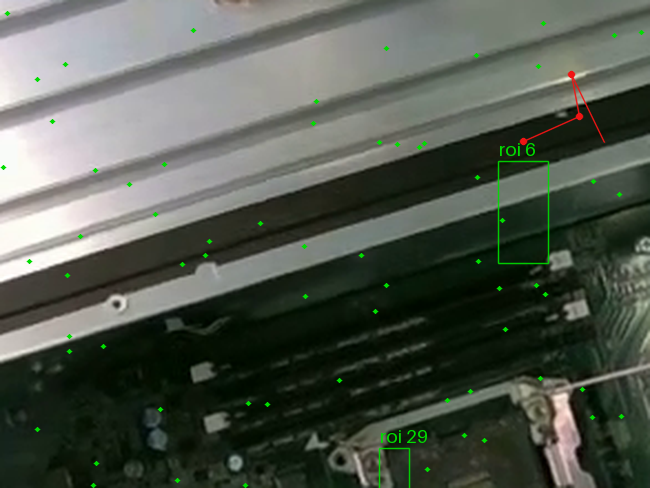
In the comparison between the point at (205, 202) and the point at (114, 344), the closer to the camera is the point at (114, 344).
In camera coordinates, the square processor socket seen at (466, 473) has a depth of 345mm.
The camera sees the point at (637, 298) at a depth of 357mm.
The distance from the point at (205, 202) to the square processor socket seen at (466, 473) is 162mm.
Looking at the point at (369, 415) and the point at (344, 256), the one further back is the point at (369, 415).
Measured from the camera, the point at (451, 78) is 399mm away.
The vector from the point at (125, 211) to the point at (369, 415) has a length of 140mm.
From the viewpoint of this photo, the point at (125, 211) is 394mm away.
